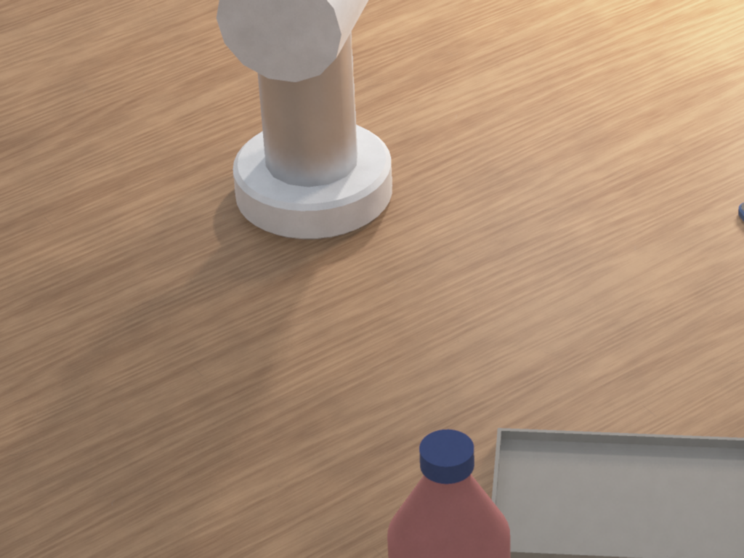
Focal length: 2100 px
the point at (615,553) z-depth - 1.38 m
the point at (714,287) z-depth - 1.60 m
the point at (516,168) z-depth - 1.73 m
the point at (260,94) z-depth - 1.64 m
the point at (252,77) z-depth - 1.85 m
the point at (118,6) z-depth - 1.96 m
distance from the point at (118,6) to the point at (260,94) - 0.37 m
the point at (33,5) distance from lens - 1.96 m
